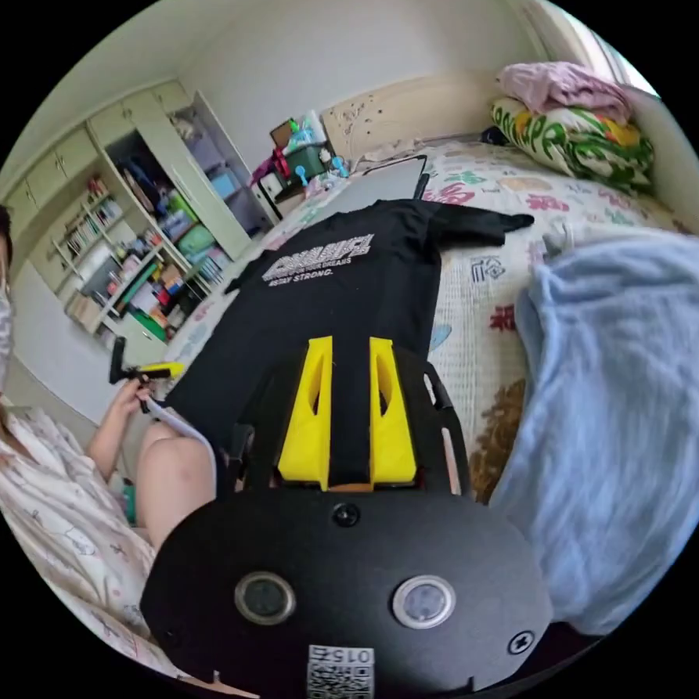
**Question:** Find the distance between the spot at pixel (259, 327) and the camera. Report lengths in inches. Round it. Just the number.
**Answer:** 35

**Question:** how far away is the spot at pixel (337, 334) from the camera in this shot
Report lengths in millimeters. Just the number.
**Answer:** 672

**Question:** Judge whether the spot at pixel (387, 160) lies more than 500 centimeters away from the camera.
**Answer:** no

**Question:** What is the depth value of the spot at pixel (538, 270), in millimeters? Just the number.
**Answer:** 352

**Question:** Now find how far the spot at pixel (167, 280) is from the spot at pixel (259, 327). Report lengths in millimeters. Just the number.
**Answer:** 4551

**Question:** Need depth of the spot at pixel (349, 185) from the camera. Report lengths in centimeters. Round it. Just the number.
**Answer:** 210

